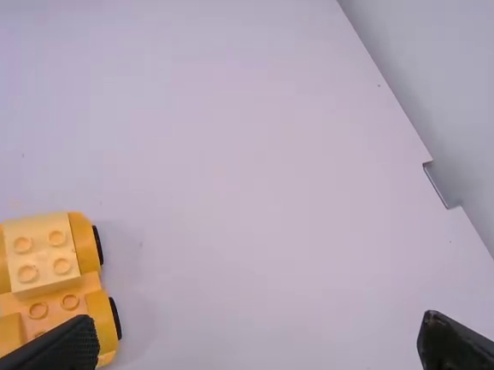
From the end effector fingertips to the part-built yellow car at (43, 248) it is 144 millimetres.
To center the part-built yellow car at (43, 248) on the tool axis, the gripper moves 116 millimetres left and 25 millimetres down.
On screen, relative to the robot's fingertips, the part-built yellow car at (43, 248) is higher.
